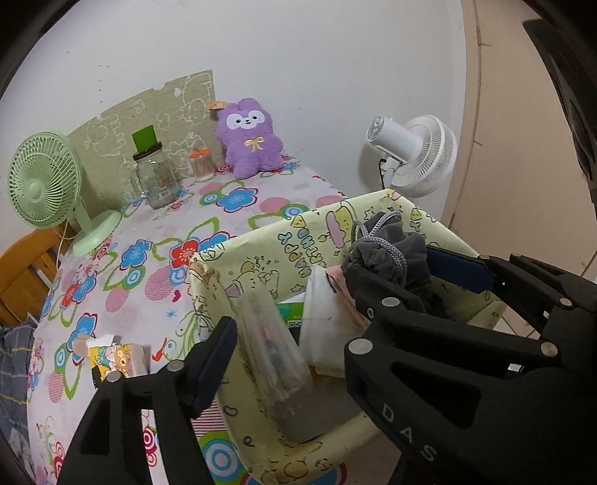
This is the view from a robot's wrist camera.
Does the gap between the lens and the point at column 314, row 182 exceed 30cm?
yes
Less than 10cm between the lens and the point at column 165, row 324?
no
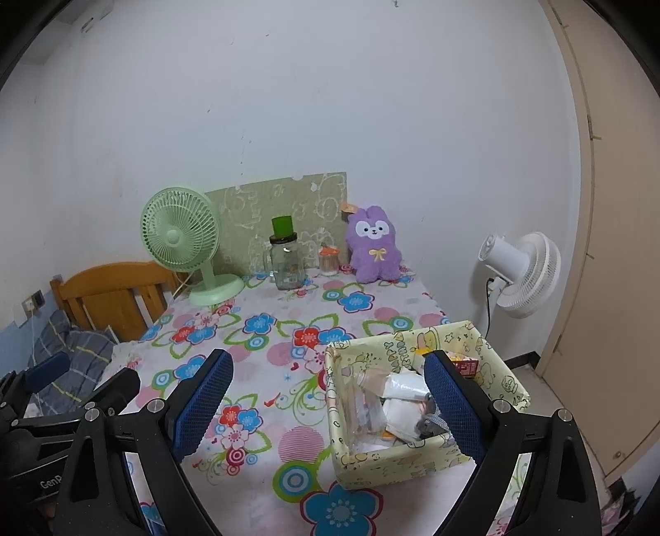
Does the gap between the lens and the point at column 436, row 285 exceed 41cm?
yes
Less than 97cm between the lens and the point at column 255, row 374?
yes
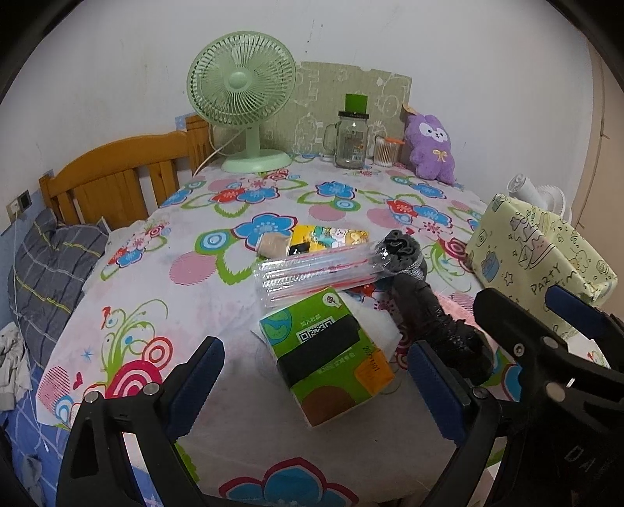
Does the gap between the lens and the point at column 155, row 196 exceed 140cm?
no
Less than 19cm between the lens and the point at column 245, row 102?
no
